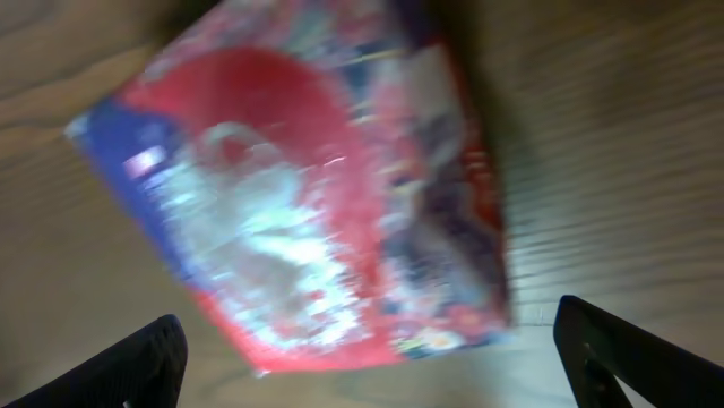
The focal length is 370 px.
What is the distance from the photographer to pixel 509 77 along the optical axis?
125mm

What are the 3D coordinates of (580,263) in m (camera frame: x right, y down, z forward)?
(0.092, 0.025, 0.152)

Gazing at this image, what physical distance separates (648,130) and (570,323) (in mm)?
78

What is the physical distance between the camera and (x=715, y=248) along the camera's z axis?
0.441ft

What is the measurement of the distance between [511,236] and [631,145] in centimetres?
5.3

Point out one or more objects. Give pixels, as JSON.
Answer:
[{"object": "packet", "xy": [306, 194]}]

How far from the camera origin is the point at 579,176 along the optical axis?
0.442 ft

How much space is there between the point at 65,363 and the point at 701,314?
0.462 metres

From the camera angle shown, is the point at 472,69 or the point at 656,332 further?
the point at 656,332

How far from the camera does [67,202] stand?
21.9cm

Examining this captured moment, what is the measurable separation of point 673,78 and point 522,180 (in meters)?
0.054

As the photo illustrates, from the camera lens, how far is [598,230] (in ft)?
0.468

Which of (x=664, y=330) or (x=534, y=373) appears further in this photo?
(x=534, y=373)

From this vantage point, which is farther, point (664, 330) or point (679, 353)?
point (664, 330)

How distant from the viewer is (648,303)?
15.2cm

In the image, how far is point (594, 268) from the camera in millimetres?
151

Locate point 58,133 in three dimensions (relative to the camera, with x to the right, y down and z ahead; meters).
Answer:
(-0.160, -0.037, 0.193)

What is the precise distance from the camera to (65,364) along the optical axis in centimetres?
33.6
